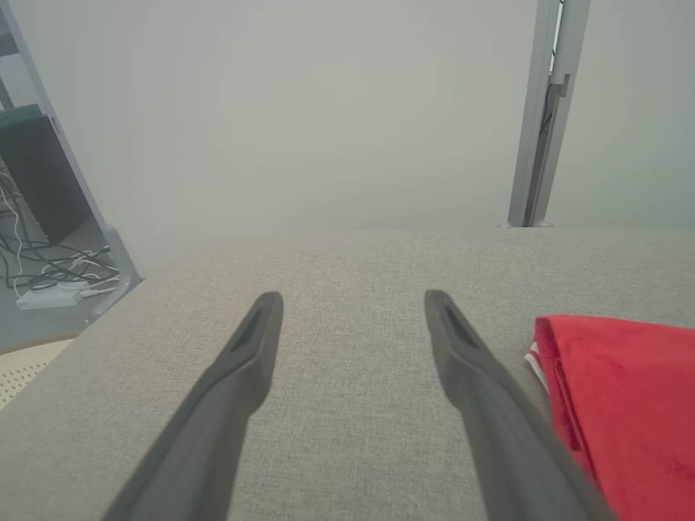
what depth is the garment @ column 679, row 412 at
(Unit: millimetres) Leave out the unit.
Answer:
157
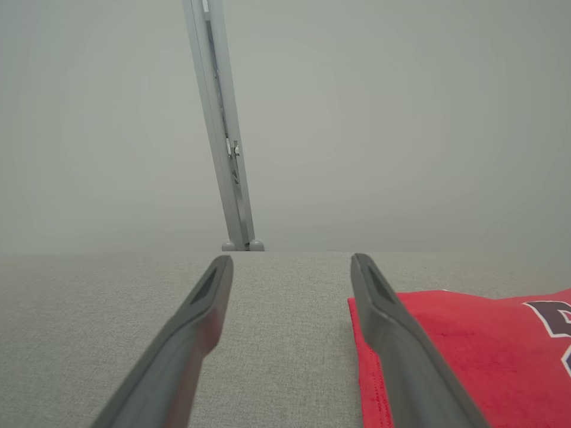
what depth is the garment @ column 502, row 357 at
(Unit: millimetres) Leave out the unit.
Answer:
204
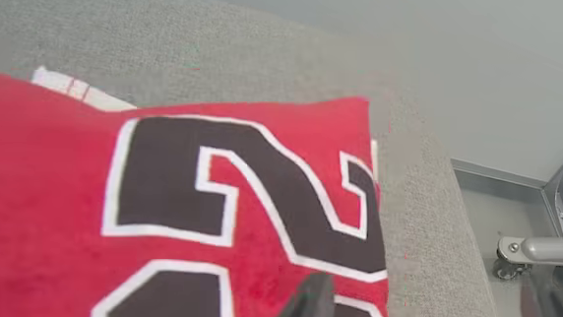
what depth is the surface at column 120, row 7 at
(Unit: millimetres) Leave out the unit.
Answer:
339
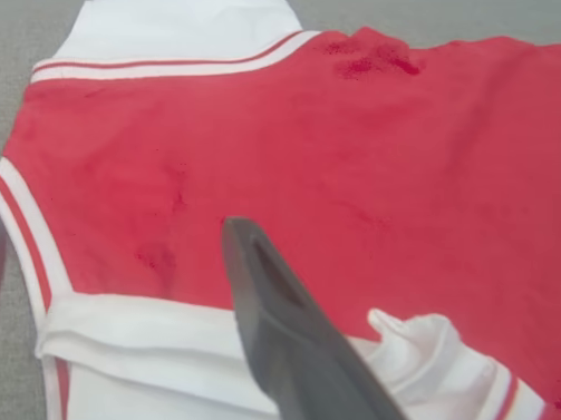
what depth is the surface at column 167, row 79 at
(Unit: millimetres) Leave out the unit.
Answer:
262
